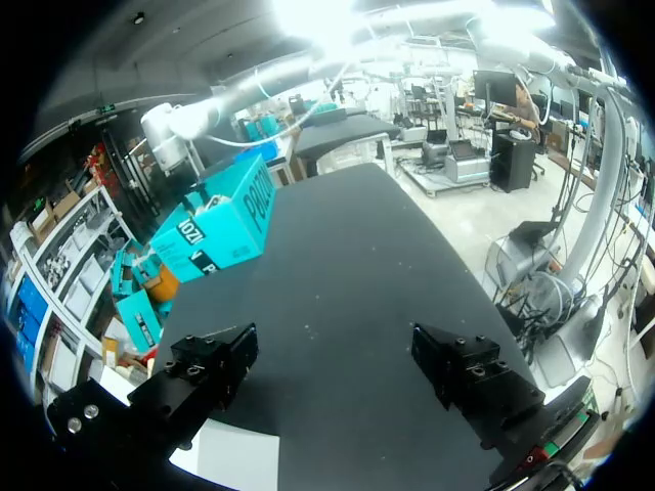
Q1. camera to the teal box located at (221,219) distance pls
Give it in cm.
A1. About 41.4 cm

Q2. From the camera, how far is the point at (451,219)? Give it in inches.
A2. About 59.3 in

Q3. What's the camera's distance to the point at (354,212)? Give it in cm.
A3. About 53.3 cm

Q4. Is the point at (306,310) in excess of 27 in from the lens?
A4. No

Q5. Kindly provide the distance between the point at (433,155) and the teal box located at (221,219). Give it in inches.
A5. About 88.4 in

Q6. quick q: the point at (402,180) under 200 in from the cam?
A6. Yes

